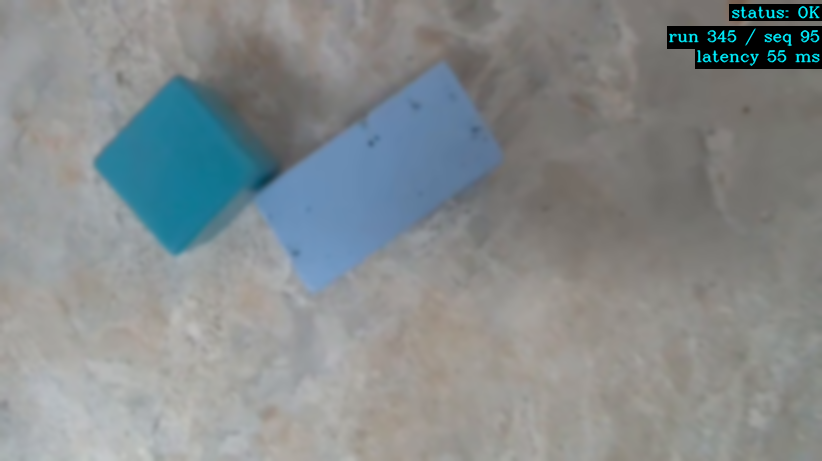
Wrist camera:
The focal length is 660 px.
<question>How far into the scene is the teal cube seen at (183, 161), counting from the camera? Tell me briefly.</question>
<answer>Close to 16.0 centimeters.</answer>
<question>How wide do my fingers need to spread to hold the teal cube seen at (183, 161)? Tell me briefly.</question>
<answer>Around 3.2 centimeters, I'd say.</answer>
